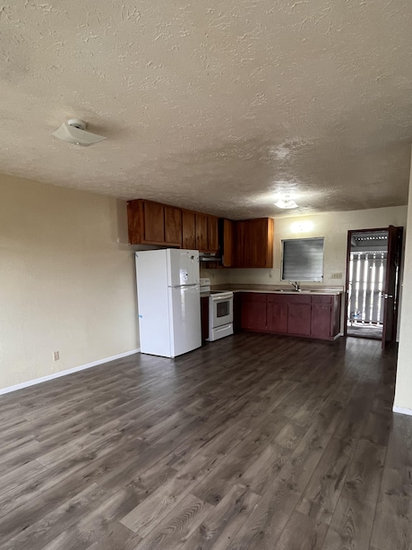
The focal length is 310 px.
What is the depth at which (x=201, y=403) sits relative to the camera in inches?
118

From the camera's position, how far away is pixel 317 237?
6387 millimetres

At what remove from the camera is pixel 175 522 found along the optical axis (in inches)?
60.1

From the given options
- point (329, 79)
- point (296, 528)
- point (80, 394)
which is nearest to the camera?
point (296, 528)

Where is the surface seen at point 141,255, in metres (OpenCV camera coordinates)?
(-1.01, -0.27, 4.88)

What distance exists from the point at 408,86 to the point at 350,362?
347 centimetres

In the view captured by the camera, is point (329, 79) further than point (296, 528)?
Yes

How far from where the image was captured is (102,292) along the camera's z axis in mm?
4521

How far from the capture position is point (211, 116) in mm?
2230

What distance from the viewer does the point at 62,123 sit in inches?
90.6

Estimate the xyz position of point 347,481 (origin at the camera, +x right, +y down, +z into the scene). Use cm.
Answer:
(91, 134, 183)

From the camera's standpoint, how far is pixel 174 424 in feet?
8.53

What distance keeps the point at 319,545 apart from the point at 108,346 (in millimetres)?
3792

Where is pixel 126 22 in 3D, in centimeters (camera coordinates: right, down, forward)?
(-34, -105, 142)

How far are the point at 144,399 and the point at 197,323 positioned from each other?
2.15 meters

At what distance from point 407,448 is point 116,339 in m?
3.87

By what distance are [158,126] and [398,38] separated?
148 cm

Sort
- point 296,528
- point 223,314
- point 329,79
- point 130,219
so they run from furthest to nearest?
1. point 223,314
2. point 130,219
3. point 329,79
4. point 296,528

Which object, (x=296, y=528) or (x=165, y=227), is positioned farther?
(x=165, y=227)

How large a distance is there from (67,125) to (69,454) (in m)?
2.37

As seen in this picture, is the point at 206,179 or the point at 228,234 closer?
the point at 206,179

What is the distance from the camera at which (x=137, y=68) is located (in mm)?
1710

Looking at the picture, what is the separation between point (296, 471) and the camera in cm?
194
